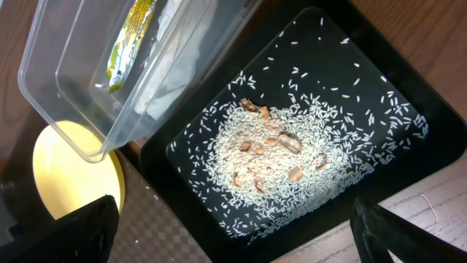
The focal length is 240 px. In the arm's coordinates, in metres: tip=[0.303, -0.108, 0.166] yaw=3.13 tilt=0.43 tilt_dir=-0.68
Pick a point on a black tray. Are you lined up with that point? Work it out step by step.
Black tray: at (435, 153)
Spot straight below the gripper: (286, 138)
Error right in the image ≈ 0.127 m
Error up in the image ≈ -0.001 m
Image right, in the arm's axes = (cos(yaw), sin(yaw)) = (cos(3.13), sin(3.13)) = (-1.000, 0.012)
Image up, in the arm's axes = (-sin(yaw), cos(yaw)) = (-0.012, -1.000)
Move = error right × image right + error up × image up = 0.127 × (-1.000, 0.012) + (-0.001) × (-0.012, -1.000) = (-0.127, 0.003) m
Goal = tip + move = (0.303, -0.108) + (-0.127, 0.003) = (0.176, -0.105) m
Length of the move = √((-0.127)² + 0.003²) = 0.127 m
Lined up (within 0.02 m)? 0.127 ≥ 0.02, so no
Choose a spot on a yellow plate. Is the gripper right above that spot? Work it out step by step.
Yellow plate: at (75, 181)
Spot straight below the gripper: (286, 138)
Error right in the image ≈ -0.329 m
Error up in the image ≈ -0.096 m
Image right, in the arm's axes = (cos(yaw), sin(yaw)) = (cos(3.13), sin(3.13)) = (-1.000, 0.012)
Image up, in the arm's axes = (-sin(yaw), cos(yaw)) = (-0.012, -1.000)
Move = error right × image right + error up × image up = -0.329 × (-1.000, 0.012) + (-0.096) × (-0.012, -1.000) = (0.330, 0.092) m
Goal = tip + move = (0.303, -0.108) + (0.330, 0.092) = (0.633, -0.016) m
Length of the move = √(0.330² + 0.092²) = 0.343 m
Lined up (within 0.02 m)? 0.343 ≥ 0.02, so no
